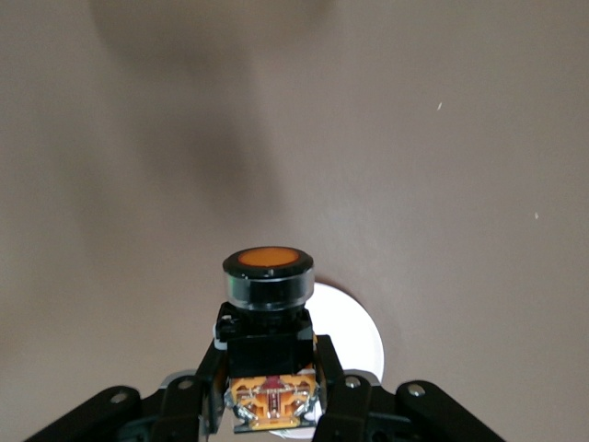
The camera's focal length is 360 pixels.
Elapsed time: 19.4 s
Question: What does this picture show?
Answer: It shows a black gripper at a black switch-like part with an orange top, over a plain greyish-brown surface with a round white object partly hidden behind it.

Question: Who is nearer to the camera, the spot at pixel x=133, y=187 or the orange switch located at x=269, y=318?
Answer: the orange switch located at x=269, y=318

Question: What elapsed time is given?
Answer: The elapsed time is 19.4 s.

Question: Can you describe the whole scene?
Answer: A black gripper reaches in from the bottom of the view, with a black cylindrical part topped by an orange disc and a clear-cased orange part between its jaws. Behind it, a round white object is partly hidden against a plain greyish-brown surface. A soft, blurry shadow falls on the upper left of that surface.

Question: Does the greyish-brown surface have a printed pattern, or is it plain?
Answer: Plain, with no printed pattern

